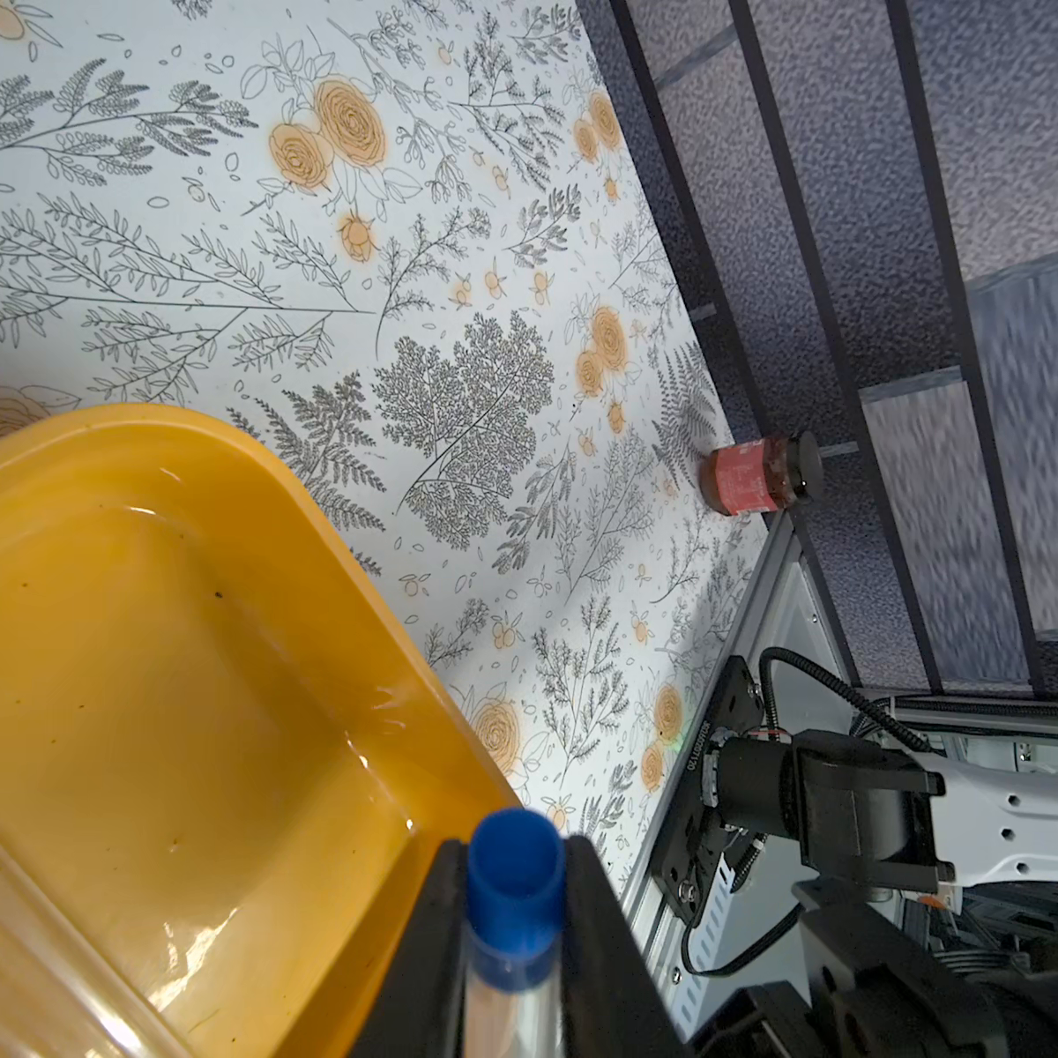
1. If you traced a finger across the picture starting from its right side, would it hit the tube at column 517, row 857 after the black lid?
Yes.
2. Scanning the image from right to left, is the tube passed before the black lid?
No.
3. If the tube and the red jar swapped places, would the tube look bigger to the camera afterward?
No.
4. If a printed copy of the photo were rotated by 180 degrees once, where would the yellow tray at column 100, row 622 be, right or left?
Right.
